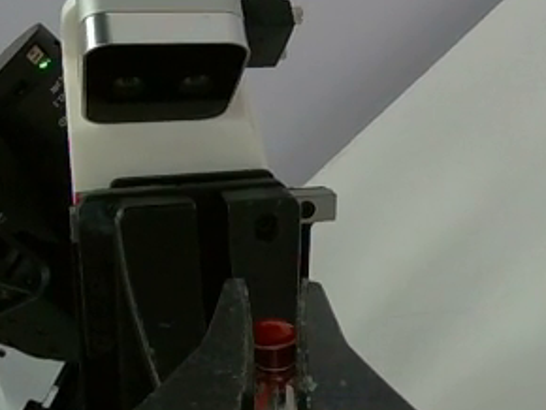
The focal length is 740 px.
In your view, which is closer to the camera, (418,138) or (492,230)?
(492,230)

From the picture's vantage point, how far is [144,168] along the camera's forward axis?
0.21 meters

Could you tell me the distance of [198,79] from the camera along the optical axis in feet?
0.64

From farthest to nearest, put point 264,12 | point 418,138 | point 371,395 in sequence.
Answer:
point 418,138 > point 264,12 > point 371,395

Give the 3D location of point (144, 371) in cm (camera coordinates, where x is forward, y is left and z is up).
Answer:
(19.9, 3.5, -4.5)

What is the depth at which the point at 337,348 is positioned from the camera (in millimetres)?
108

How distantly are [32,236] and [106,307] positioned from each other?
0.382ft

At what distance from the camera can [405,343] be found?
1.673ft

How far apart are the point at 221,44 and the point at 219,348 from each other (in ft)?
0.31

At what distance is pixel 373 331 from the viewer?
538 millimetres

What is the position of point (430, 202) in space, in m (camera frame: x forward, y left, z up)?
(0.600, -0.129, 0.002)

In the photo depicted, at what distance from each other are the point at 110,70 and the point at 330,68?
628 mm

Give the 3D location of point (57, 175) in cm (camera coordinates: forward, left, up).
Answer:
(27.3, 7.9, 1.1)

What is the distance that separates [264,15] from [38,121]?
0.11 meters

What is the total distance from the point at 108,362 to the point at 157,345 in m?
0.02

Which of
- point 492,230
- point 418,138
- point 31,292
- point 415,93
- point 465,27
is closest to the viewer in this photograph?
point 31,292

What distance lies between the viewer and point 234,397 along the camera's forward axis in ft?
0.30

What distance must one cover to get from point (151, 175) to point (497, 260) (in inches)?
13.93

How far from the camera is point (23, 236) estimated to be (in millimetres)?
311

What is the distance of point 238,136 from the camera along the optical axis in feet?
0.71

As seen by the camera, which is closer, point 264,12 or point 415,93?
point 264,12

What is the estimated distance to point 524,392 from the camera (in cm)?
41.9

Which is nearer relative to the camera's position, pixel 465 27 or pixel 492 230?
pixel 492 230
